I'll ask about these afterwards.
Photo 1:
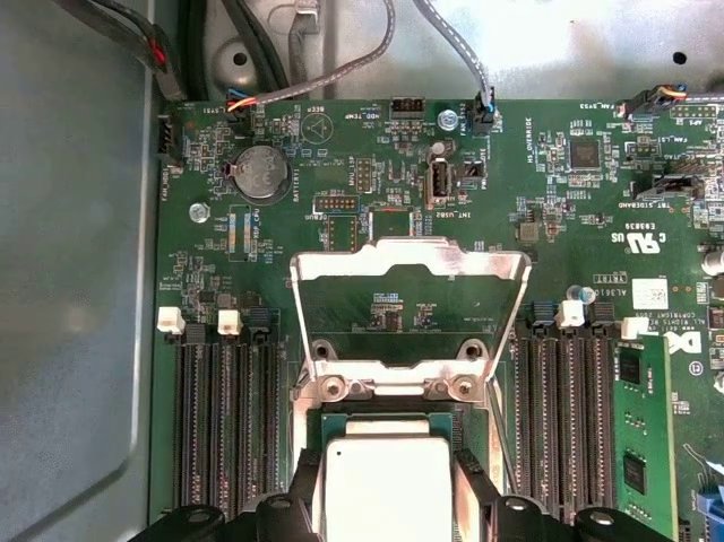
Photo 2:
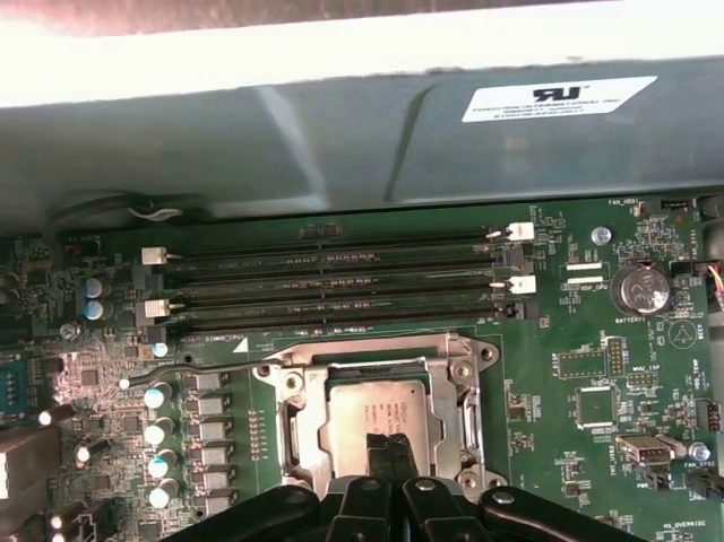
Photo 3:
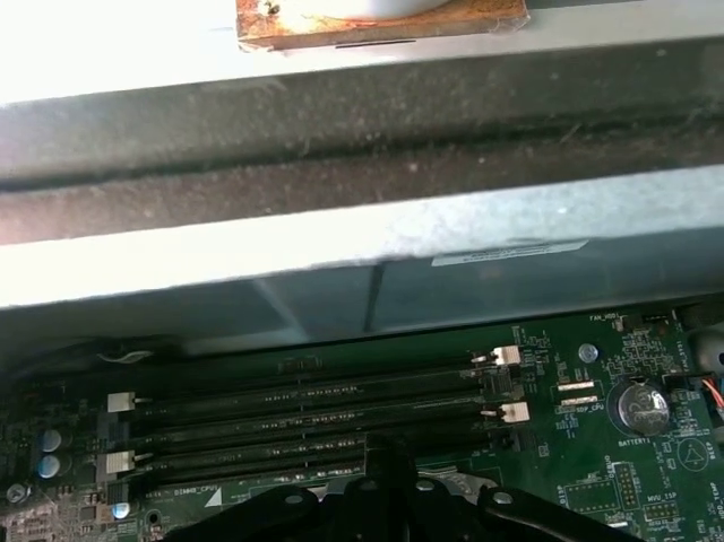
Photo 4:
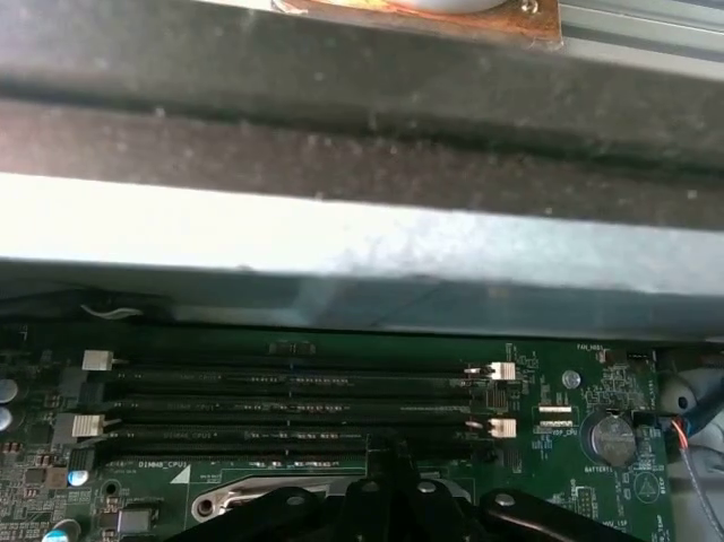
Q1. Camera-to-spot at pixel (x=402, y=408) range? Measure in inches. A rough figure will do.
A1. ~7 in

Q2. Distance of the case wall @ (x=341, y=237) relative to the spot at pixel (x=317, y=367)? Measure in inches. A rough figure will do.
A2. ~6 in

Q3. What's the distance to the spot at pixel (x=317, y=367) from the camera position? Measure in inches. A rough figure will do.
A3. ~7 in

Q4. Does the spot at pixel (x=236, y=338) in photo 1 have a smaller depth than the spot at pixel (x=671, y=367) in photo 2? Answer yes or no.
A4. yes

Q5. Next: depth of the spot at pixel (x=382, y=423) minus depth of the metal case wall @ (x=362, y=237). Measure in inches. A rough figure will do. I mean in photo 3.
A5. ~5 in

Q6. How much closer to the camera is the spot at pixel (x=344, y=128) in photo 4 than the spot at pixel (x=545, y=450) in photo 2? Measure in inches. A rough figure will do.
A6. 6 in

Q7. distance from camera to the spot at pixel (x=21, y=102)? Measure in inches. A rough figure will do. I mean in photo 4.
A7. ~1 in

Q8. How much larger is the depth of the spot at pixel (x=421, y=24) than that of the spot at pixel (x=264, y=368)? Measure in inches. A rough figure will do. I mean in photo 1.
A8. ~1 in

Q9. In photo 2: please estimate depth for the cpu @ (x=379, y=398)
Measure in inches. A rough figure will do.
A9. ~7 in

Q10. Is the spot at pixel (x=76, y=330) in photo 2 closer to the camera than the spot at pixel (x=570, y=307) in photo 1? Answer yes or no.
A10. no

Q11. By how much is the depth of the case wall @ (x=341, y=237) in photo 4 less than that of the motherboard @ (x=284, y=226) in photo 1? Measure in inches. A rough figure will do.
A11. 5 in

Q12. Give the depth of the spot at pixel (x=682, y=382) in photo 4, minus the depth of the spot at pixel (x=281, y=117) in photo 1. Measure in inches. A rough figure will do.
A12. 2 in

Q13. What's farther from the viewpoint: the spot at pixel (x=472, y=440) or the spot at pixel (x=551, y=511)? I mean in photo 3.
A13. the spot at pixel (x=472, y=440)

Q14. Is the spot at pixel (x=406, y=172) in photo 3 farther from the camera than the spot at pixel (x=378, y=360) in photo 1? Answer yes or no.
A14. no

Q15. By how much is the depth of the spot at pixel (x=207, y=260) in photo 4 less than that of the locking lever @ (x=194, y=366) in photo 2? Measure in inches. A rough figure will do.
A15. 6 in

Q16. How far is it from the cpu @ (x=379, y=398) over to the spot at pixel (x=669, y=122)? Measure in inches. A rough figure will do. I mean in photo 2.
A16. ~5 in

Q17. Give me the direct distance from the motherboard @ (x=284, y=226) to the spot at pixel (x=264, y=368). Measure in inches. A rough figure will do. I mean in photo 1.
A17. ~2 in

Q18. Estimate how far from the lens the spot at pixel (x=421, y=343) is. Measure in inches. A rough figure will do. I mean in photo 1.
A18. ~6 in

